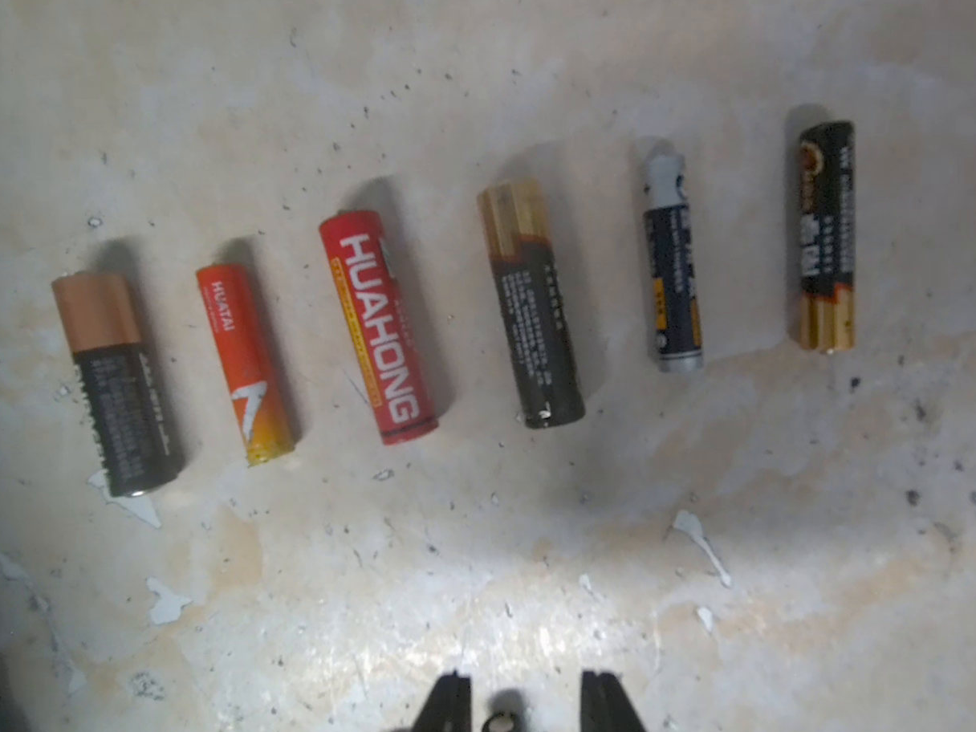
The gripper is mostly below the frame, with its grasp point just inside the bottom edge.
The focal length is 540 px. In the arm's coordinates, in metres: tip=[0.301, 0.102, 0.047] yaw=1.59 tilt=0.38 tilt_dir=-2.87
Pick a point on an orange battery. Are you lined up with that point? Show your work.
Orange battery: at (225, 279)
Where the gripper would land: (536, 606)
Error right in the picture: about -0.070 m
Error up in the picture: about 0.072 m
Picture right, in the arm's axes = (cos(yaw), sin(yaw)) = (cos(1.59), sin(1.59)) = (-0.019, 1.000)
Picture up, in the arm's axes = (-sin(yaw), cos(yaw)) = (-1.000, -0.019)
Move = error right * picture right + error up * picture up = -0.070 * (-0.019, 1.000) + 0.072 * (-1.000, -0.019) = (-0.071, -0.071) m
Target = tip + move = (0.301, 0.102) + (-0.071, -0.071) = (0.230, 0.031) m
Length of the move = sqrt((-0.071)^2 + (-0.071)^2) = 0.100 m
Lined up (within 0.02 m)? 0.100 >= 0.02, so no
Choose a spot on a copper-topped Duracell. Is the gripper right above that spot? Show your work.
Copper-topped Duracell: at (97, 313)
Where the gripper would land: (536, 606)
Error right in the picture: about -0.099 m
Error up in the picture: about 0.066 m
Picture right, in the arm's axes = (cos(yaw), sin(yaw)) = (cos(1.59), sin(1.59)) = (-0.019, 1.000)
Picture up, in the arm's axes = (-sin(yaw), cos(yaw)) = (-1.000, -0.019)
Move = error right * picture right + error up * picture up = -0.099 * (-0.019, 1.000) + 0.066 * (-1.000, -0.019) = (-0.064, -0.100) m
Target = tip + move = (0.301, 0.102) + (-0.064, -0.100) = (0.237, 0.002) m
Length of the move = sqrt((-0.064)^2 + (-0.100)^2) = 0.119 m
Lined up (within 0.02 m)? 0.119 >= 0.02, so no
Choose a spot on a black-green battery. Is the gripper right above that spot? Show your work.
Black-green battery: at (504, 727)
Where the gripper would land: (536, 606)
Error right in the picture: about -0.008 m
Error up in the picture: about -0.028 m
Picture right, in the arm's axes = (cos(yaw), sin(yaw)) = (cos(1.59), sin(1.59)) = (-0.019, 1.000)
Picture up, in the arm's axes = (-sin(yaw), cos(yaw)) = (-1.000, -0.019)
Move = error right * picture right + error up * picture up = -0.008 * (-0.019, 1.000) + (-0.028) * (-1.000, -0.019) = (0.028, -0.007) m
Target = tip + move = (0.301, 0.102) + (0.028, -0.007) = (0.329, 0.095) m
Length of the move = sqrt(0.028^2 + (-0.007)^2) = 0.029 m
Lined up (within 0.02 m)? 0.029 >= 0.02, so no
